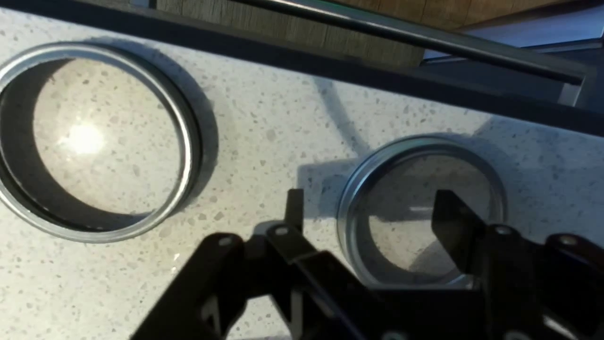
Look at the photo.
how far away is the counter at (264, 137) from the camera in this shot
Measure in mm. Roughly 169 mm from the viewpoint.
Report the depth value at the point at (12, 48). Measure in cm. 14.7 cm.
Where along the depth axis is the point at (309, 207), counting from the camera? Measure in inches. That's 7.1 in.
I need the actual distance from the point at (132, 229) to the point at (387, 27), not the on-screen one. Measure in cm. About 20.0 cm, straight-line.
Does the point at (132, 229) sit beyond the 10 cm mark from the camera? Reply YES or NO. YES.
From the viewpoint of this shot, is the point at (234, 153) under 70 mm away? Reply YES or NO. NO.
